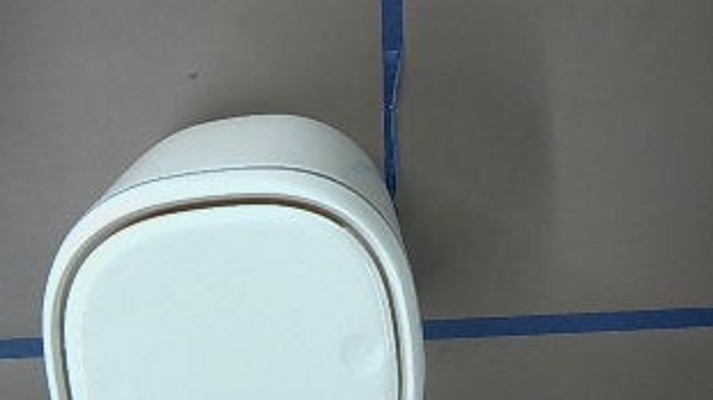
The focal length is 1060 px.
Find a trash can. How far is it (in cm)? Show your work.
Position in the image: (238, 355)
Edge pixels: (44, 360), (416, 295)
Size in the image = sqrt((416 - 44)^2 + (360 - 295)^2) = 378 px
Real size: about 12.8 cm
Distance from the camera = focal length * real size / size in the image = 1060 * 12.8 / 378 = 35.9 cm
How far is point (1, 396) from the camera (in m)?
0.506
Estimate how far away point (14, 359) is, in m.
0.504
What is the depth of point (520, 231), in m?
0.501
